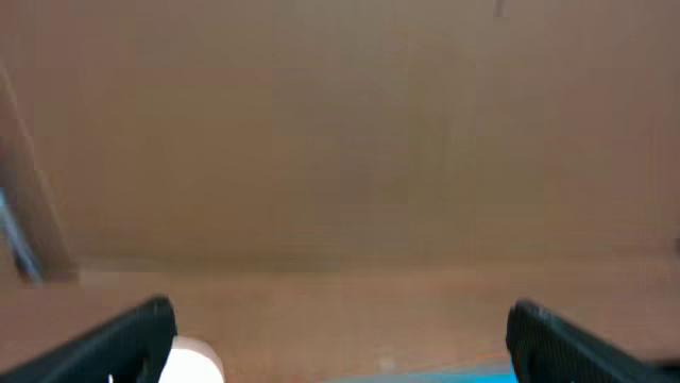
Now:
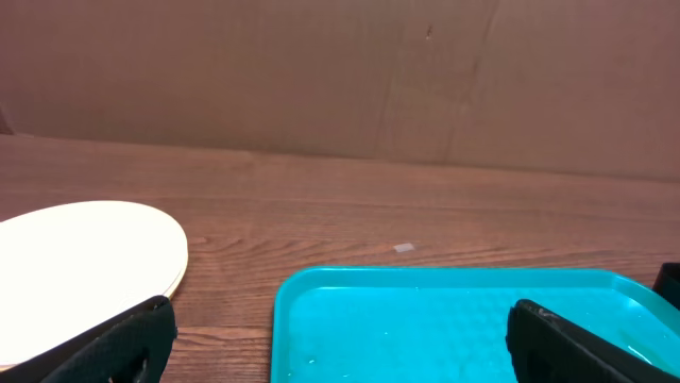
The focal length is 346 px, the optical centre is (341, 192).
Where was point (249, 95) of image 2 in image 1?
[257, 220]
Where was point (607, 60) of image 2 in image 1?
[544, 164]
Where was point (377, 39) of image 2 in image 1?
[354, 172]
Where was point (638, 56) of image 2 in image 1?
[569, 159]
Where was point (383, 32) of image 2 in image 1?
[357, 167]
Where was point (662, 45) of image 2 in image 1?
[587, 149]
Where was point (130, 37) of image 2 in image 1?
[164, 189]
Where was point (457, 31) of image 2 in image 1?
[416, 159]
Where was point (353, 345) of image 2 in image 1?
out of view
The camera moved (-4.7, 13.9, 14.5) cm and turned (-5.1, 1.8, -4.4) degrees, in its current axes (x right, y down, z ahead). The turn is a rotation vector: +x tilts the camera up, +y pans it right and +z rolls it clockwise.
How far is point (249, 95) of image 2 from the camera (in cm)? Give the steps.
Match in image 1: (257, 220)
Lens distortion: small
Without the rotation = (257, 220) rotated by (5.1, -1.8, 4.4) degrees = (245, 182)
Disparity in y = 182 - 95 = 87 px
Pixels from centre = 182 - 192 = -10 px
Depth = (focal length * move down - pixels from centre * move ahead) / disparity = (346 * 13.9 - (-10) * 14.5) / 87 = (4809.4 - (-145)) / 87 = 4954.4 / 87 = 56.9 cm
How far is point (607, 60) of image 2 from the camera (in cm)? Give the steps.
Match in image 1: (544, 164)
Lens distortion: small
Without the rotation = (544, 164) rotated by (5.1, -1.8, 4.4) degrees = (534, 149)
Disparity in y = 149 - 60 = 89 px
Pixels from centre = 149 - 192 = -43 px
Depth = (focal length * move down - pixels from centre * move ahead) / disparity = (346 * 13.9 - (-43) * 14.5) / 89 = (4809.4 - (-623.5)) / 89 = 5432.9 / 89 = 61.0 cm
